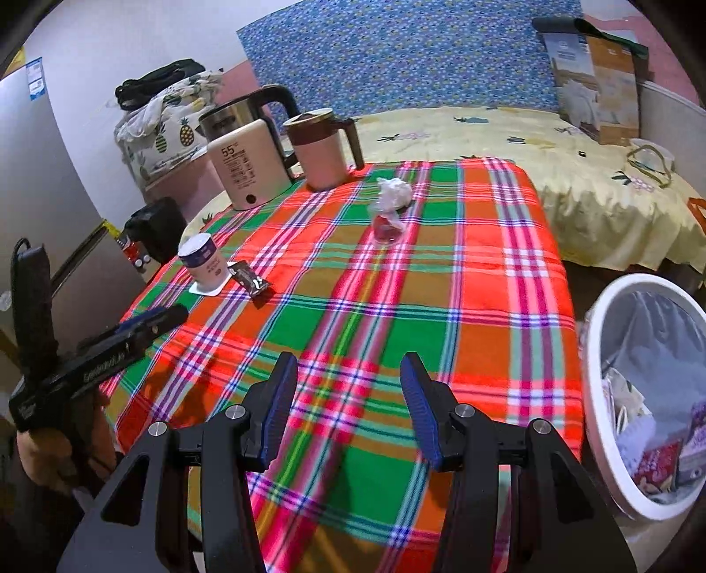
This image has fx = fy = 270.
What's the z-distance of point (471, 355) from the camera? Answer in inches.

Around 6.8 in.

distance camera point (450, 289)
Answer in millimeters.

Around 220 mm.

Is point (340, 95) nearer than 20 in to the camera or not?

No.

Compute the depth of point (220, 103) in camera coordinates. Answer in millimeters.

Around 1045 mm.

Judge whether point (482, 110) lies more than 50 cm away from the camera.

Yes.

